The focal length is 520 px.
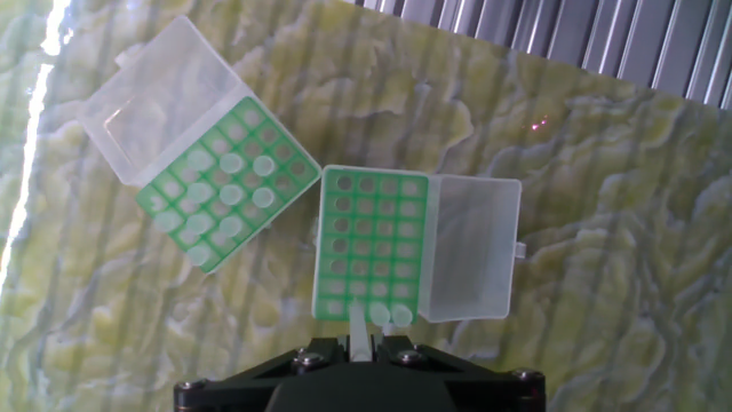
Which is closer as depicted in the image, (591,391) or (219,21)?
(219,21)

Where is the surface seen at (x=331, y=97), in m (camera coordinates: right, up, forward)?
(-0.040, 0.108, 0.539)

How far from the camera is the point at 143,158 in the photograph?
0.531 meters

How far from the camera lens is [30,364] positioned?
1.798 ft

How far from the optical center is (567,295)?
566 mm

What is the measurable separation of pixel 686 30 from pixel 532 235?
0.272 meters

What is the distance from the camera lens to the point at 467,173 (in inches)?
21.76

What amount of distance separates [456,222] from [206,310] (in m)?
0.281

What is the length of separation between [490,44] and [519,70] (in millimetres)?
42

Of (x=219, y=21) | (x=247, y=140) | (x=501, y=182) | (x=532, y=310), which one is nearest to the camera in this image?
(x=247, y=140)

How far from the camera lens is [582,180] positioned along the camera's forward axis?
1.826ft

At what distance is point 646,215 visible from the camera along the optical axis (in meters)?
0.562

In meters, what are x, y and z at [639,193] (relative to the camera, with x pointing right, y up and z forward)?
(0.292, 0.008, 0.560)

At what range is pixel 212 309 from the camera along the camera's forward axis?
551 mm

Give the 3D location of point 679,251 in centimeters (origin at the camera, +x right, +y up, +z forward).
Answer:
(33.9, -5.5, 56.7)

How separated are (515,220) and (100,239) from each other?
0.420 meters

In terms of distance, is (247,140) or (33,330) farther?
(33,330)

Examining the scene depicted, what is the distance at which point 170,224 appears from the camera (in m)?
0.403

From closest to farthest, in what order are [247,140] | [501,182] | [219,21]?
[247,140] → [501,182] → [219,21]

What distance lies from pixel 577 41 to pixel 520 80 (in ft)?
0.238

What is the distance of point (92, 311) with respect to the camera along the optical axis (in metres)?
0.547

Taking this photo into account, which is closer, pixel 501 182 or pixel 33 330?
pixel 501 182

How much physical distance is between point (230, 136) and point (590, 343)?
1.450 ft
